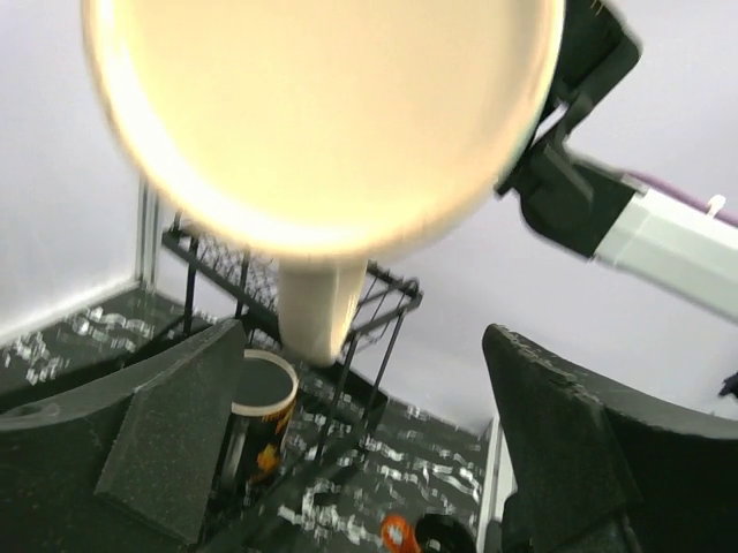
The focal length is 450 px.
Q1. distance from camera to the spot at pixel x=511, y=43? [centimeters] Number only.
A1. 6.7

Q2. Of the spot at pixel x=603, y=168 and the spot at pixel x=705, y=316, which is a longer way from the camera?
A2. spot at pixel x=705, y=316

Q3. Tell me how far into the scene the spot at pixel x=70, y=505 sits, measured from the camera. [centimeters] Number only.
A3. 6.3

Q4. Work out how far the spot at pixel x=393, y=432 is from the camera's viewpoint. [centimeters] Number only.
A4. 69.6

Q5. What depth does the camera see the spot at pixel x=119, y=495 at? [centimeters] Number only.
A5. 7.2

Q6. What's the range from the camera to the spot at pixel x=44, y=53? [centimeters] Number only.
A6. 57.8

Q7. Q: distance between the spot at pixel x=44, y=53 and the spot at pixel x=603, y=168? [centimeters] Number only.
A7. 68.0

